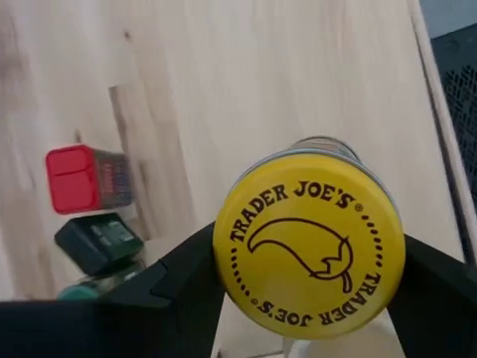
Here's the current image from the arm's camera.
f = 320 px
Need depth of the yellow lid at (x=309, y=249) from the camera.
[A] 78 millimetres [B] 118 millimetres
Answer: [A] 78 millimetres
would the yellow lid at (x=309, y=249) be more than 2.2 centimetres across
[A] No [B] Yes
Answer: [B] Yes
